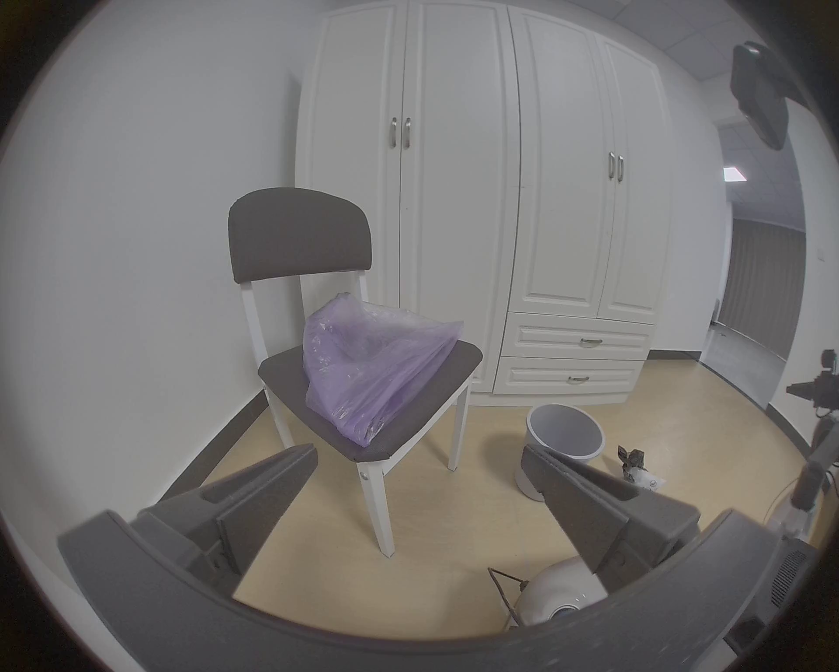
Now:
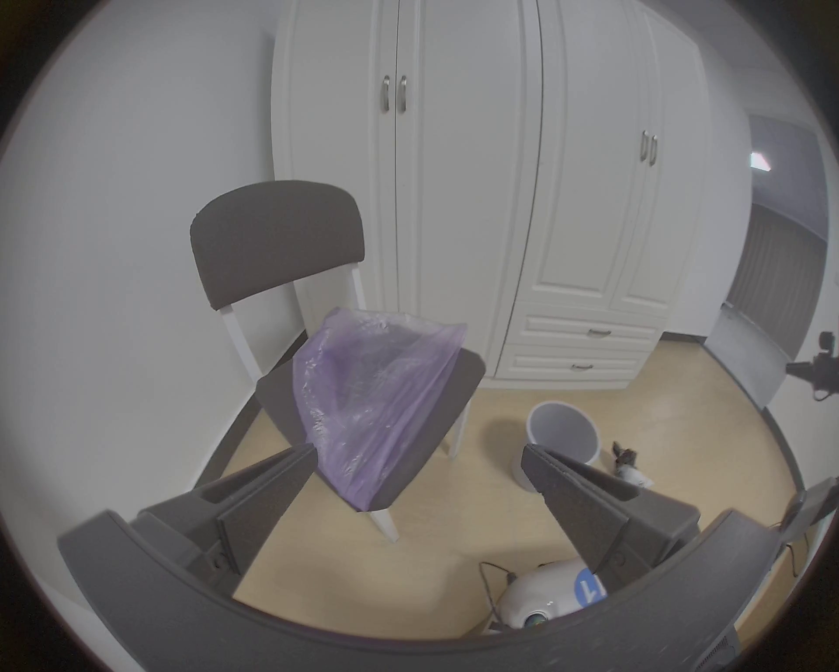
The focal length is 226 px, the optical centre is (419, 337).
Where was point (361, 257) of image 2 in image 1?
[368, 266]
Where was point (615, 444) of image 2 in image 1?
[620, 448]
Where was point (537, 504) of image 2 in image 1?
[542, 512]
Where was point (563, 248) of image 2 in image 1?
[548, 261]
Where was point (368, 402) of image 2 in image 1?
[372, 364]
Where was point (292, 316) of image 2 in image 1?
[295, 334]
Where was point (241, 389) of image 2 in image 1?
[238, 394]
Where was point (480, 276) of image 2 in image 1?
[474, 289]
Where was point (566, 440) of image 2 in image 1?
[569, 444]
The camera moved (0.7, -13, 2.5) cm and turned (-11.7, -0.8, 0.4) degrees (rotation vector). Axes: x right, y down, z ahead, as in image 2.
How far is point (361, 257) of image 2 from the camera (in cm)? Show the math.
Match in image 1: (368, 266)
Lens distortion: small
Without the rotation = (368, 266) rotated by (11.7, 0.8, -0.4) degrees = (366, 212)
Shift in y = 212 - 257 = -45 px
Pixels from centre = 212 - 337 = -125 px
Depth = (focal length * move down - pixels from centre * move ahead) / shift = (226 * (-13) - (-125) * 2.5) / (-45) = (-2938 - (-312.5)) / (-45) = -2625.5 / (-45) = 58.3 cm
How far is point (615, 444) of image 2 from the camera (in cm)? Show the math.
Match in image 1: (620, 448)
Lens distortion: too large to triangulate
Depth by eye ~ 62.0 cm
